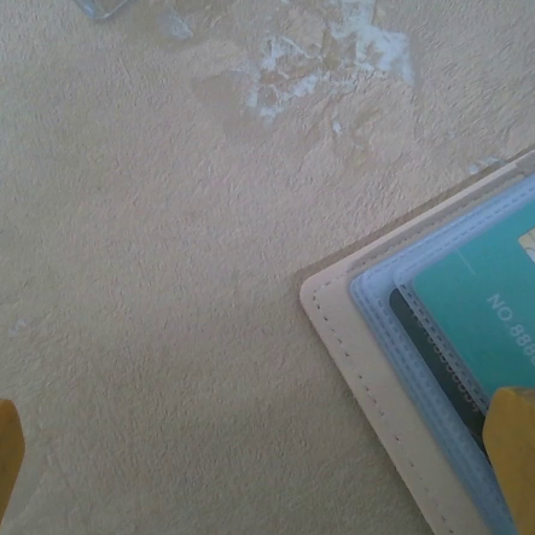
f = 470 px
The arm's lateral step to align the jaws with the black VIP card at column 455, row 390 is 44 millimetres right.
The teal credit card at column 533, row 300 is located 62 millimetres from the end effector's fingertips.
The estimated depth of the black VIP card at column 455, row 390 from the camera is 100 millimetres.
